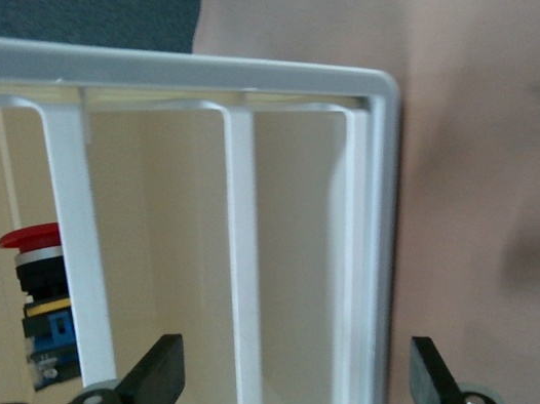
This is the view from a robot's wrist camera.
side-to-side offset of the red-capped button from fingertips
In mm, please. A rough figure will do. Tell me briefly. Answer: 130 mm left, approximately.
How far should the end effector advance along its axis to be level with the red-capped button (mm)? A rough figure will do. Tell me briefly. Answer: About 34 mm.
